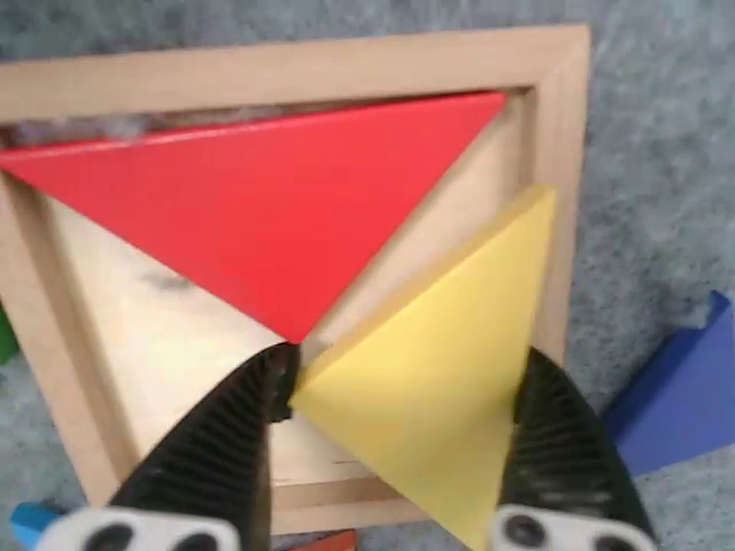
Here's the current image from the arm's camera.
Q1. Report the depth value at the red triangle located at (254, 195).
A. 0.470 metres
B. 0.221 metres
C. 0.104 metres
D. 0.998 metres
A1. C.

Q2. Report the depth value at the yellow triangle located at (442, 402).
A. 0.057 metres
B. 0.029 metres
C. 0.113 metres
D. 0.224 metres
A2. C.

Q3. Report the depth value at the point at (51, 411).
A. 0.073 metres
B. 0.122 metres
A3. B.

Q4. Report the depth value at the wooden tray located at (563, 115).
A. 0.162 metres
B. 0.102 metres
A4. B.

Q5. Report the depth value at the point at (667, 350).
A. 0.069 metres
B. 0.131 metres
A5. B.

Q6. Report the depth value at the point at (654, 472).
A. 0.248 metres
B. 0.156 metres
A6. B.

